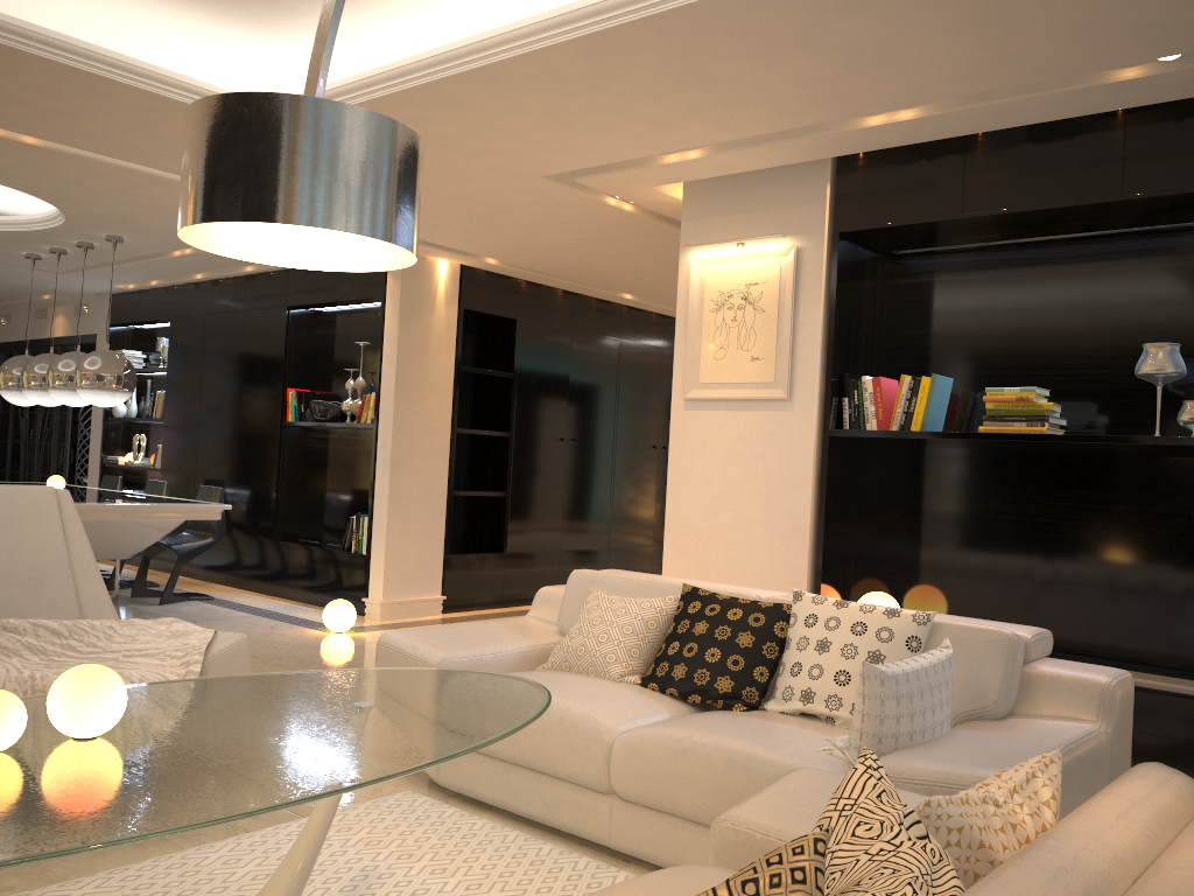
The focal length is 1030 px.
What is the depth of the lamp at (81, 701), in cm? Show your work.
Edge pixels: (46, 701), (127, 701)
Real span ≈ 16.1 cm
Span in the image = 127 - 46 = 81 px
Distance from the camera = focal length * real span / span in the image = 1030 * 16.1 / 81 = 204.7 cm
